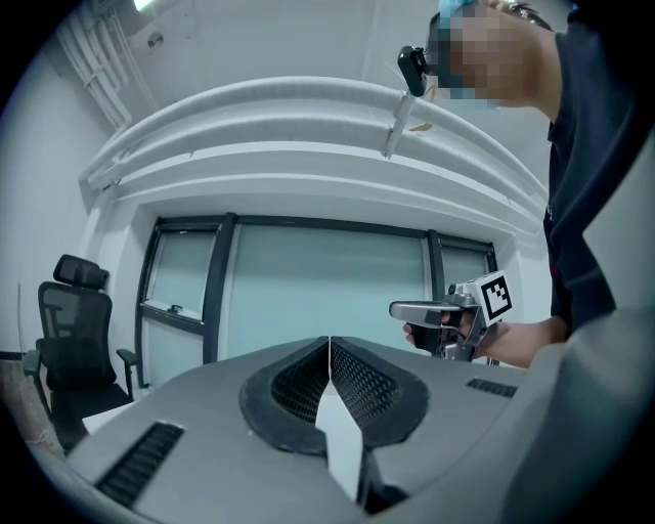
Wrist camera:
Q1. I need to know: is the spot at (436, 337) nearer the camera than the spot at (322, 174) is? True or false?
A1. true

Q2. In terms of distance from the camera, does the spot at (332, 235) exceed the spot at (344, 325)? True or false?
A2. true

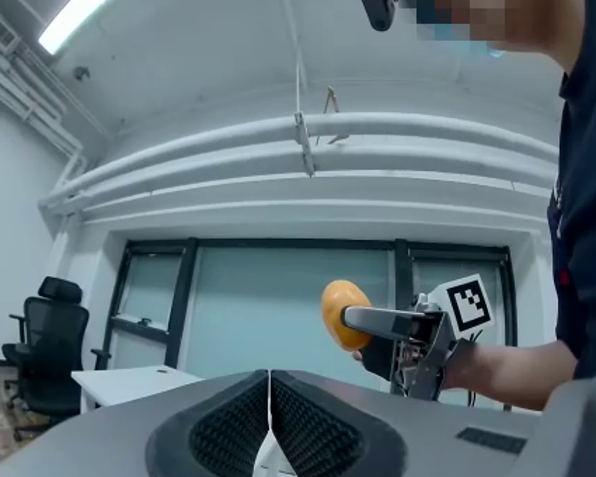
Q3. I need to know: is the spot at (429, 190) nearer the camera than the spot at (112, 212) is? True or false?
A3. true

